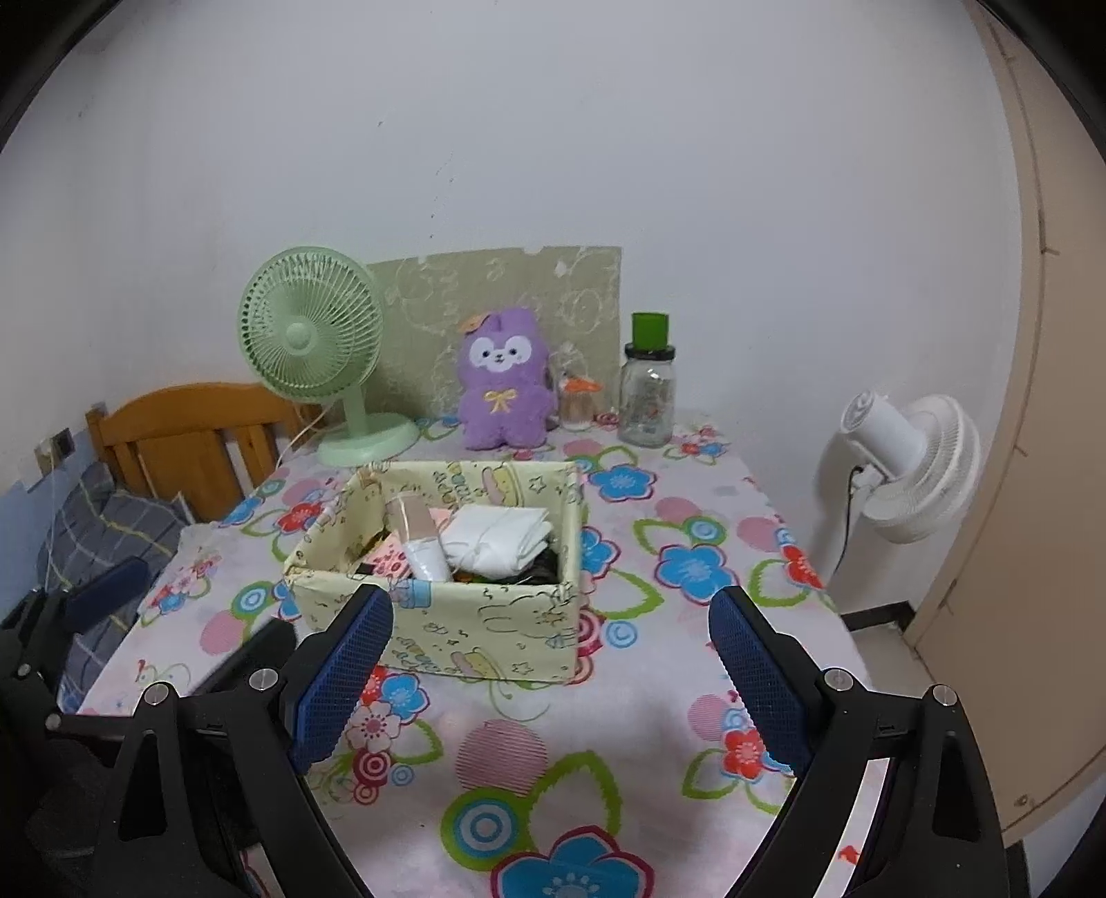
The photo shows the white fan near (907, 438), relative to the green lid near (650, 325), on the right.
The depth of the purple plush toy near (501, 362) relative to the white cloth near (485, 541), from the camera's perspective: farther.
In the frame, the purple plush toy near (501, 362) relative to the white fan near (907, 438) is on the left.
